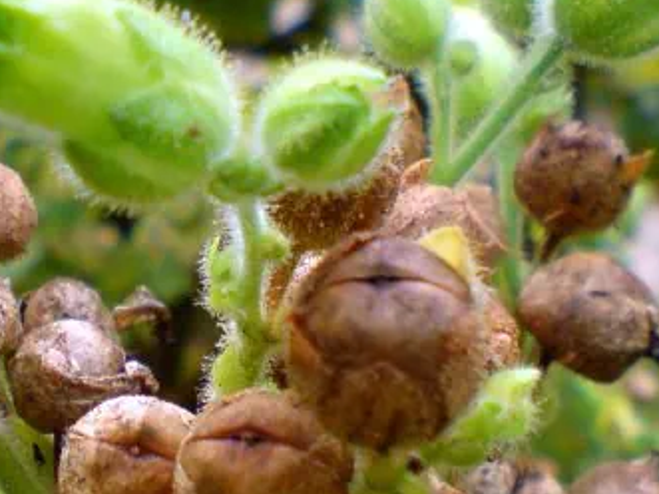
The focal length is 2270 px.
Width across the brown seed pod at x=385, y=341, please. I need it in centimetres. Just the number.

1.1

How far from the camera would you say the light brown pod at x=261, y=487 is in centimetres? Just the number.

11.7

